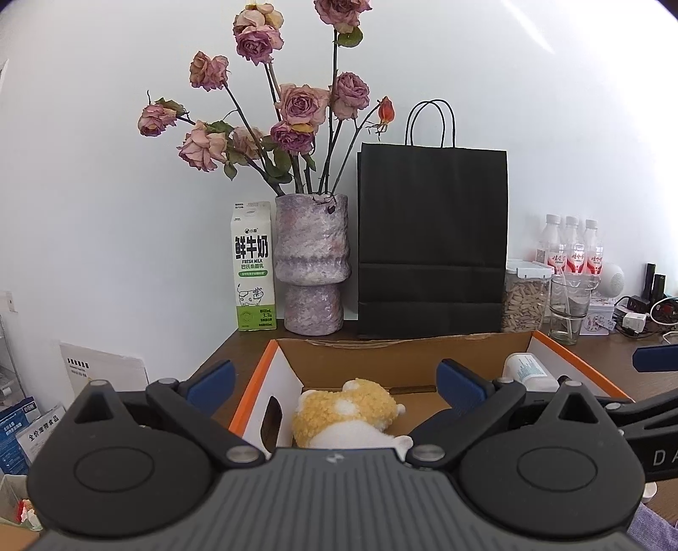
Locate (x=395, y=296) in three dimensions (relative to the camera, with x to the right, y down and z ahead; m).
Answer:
(0.097, 0.021, 0.518)

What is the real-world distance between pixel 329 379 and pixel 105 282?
27.94 inches

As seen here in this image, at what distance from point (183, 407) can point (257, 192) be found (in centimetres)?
59.2

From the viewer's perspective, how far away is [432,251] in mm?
501

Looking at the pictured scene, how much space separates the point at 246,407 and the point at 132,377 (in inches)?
29.84

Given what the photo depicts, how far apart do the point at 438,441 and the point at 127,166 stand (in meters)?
0.84

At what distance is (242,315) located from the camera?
1.836 feet

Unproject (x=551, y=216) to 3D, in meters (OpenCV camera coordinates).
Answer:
(0.439, -0.137, 0.531)

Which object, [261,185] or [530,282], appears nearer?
[530,282]

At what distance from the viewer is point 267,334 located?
0.56 meters

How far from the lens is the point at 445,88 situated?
529 mm

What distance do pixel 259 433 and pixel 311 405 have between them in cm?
4.9

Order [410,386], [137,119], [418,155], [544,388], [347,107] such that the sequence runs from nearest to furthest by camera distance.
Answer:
[544,388], [410,386], [347,107], [418,155], [137,119]

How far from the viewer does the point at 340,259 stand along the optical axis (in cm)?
52.6

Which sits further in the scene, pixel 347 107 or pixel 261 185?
pixel 261 185

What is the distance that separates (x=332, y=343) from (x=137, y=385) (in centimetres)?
73.3

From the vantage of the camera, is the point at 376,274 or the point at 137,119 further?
the point at 137,119

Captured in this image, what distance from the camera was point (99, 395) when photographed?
0.07 m

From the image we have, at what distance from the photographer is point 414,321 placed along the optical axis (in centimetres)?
52.3

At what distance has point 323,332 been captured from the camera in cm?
55.1

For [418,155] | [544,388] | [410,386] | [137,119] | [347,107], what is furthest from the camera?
[137,119]

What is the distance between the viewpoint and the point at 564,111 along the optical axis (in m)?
0.50

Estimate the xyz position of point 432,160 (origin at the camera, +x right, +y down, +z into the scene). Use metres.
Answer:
(0.158, -0.205, 0.481)
